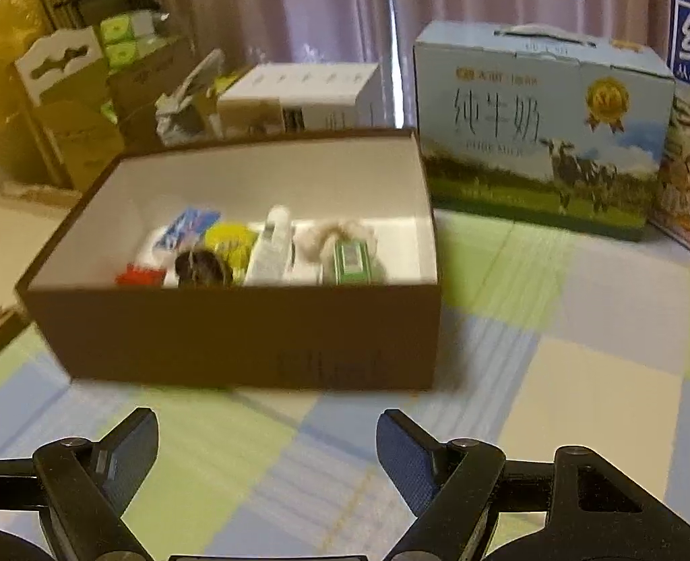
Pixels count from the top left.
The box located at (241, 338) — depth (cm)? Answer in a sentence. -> The range from the camera to the box located at (241, 338) is 36.8 centimetres.
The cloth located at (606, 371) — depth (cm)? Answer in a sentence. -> The range from the camera to the cloth located at (606, 371) is 39.7 centimetres.
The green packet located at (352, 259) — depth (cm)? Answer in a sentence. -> The range from the camera to the green packet located at (352, 259) is 44.3 centimetres.
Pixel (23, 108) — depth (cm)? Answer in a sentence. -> The range from the camera to pixel (23, 108) is 121.0 centimetres.
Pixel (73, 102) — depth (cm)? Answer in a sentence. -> The range from the camera to pixel (73, 102) is 101.9 centimetres.
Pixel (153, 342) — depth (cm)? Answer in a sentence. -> The range from the camera to pixel (153, 342) is 37.8 centimetres.
